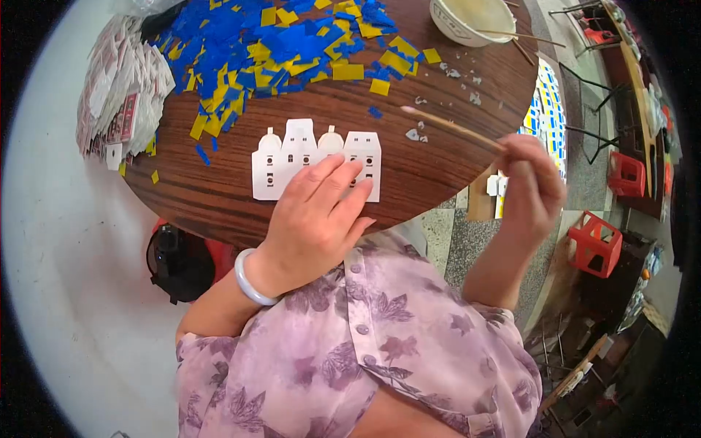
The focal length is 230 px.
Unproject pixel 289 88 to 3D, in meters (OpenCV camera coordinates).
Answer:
(-0.067, -0.151, 0.231)

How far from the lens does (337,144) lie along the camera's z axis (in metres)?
0.249

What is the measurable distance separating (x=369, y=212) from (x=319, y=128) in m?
0.115

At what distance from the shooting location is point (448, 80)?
22.5cm

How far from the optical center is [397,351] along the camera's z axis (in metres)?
0.187

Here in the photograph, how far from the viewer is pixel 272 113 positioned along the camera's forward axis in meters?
0.239

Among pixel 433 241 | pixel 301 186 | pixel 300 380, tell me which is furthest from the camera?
pixel 433 241

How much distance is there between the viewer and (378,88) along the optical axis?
23.1 cm

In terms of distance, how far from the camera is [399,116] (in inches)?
9.39

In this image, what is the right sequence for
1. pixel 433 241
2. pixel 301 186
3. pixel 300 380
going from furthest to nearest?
1. pixel 433 241
2. pixel 301 186
3. pixel 300 380

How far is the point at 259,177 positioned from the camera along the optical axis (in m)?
0.258

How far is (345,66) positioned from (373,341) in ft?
1.006

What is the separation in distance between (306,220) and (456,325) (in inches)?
7.62

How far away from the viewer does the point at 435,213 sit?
3.294 feet

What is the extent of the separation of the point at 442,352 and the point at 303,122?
0.952 feet

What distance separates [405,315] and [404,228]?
207mm

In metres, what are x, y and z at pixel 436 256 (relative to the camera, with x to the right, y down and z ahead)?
(0.460, 0.211, 1.058)

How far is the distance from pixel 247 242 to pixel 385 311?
0.199m

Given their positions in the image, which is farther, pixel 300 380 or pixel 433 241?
pixel 433 241

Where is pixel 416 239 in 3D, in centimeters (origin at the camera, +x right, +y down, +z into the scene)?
(14.2, 4.9, 43.1)

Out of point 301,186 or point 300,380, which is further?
point 301,186

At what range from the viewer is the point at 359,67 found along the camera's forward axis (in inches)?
8.84
